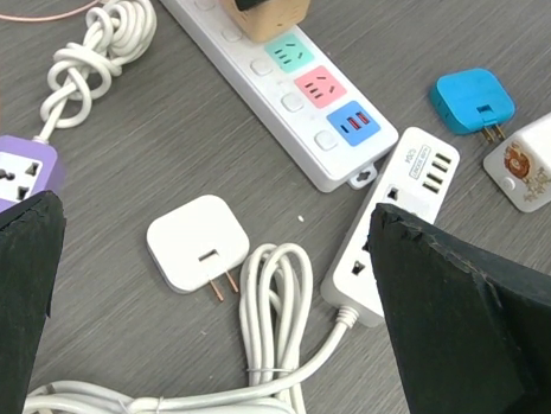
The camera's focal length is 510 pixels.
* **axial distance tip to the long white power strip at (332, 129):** 19.2 centimetres
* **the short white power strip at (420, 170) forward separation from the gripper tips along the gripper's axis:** 16.2 centimetres
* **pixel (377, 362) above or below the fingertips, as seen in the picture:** below
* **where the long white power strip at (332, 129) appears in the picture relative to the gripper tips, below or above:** above
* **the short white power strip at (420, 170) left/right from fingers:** right: 15.5 centimetres
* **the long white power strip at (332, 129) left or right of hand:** right
